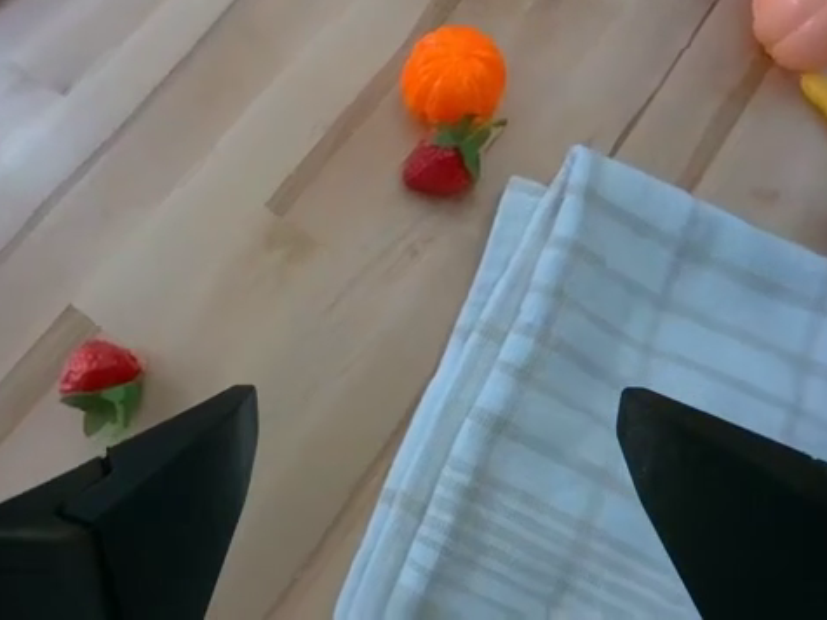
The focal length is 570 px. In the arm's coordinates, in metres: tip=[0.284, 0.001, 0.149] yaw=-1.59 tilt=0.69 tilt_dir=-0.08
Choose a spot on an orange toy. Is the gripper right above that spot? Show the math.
Orange toy: at (450, 72)
Where the gripper would land: (398, 464)
Gap right in the picture ≈ 0.024 m
Gap up in the picture ≈ 0.180 m
Picture right, in the arm's axes = (cos(yaw), sin(yaw)) = (cos(-1.59), sin(-1.59)) = (-0.019, -1.000)
Picture up, in the arm's axes = (-sin(yaw), cos(yaw)) = (1.000, -0.019)
Move = gap right × picture right + gap up × picture up = 0.024 × (-0.019, -1.000) + 0.180 × (1.000, -0.019) = (0.180, -0.027) m
Goal = tip + move = (0.284, 0.001) + (0.180, -0.027) = (0.464, -0.026) m
Distance to move = √(0.180² + (-0.027)²) = 0.182 m
Lined up (within 0.02 m)? 0.182 ≥ 0.02, so no
